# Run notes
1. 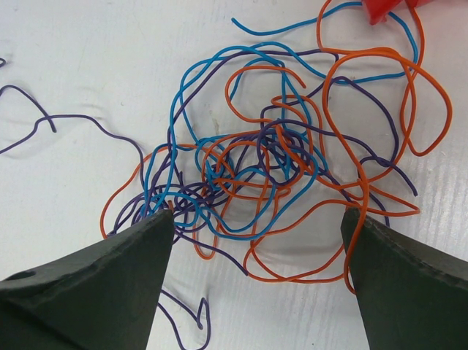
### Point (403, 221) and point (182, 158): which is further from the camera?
point (182, 158)

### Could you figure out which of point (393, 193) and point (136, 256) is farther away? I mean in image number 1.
point (393, 193)

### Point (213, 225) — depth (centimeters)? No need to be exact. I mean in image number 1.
20 centimeters

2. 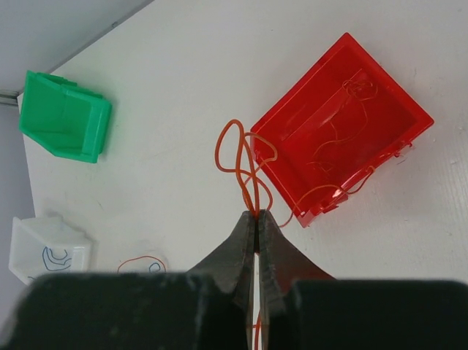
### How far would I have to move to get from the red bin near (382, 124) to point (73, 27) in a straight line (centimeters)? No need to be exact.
58 centimeters

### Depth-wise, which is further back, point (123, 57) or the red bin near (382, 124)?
point (123, 57)

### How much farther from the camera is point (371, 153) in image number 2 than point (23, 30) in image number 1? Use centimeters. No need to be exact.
9 centimeters

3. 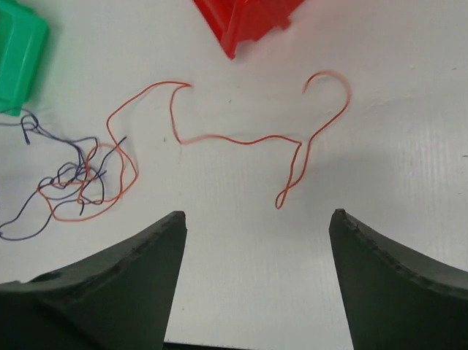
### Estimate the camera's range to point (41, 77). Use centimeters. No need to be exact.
41 centimeters

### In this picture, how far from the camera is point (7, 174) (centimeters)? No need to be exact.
45 centimeters

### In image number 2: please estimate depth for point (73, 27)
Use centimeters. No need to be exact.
61 centimeters

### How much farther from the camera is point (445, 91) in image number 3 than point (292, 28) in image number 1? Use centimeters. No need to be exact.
6 centimeters

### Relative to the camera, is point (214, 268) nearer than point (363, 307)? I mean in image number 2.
no

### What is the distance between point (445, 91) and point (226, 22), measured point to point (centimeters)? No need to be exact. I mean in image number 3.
19 centimeters

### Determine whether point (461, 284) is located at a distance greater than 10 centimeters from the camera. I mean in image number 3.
no

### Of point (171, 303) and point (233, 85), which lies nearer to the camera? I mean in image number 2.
point (171, 303)

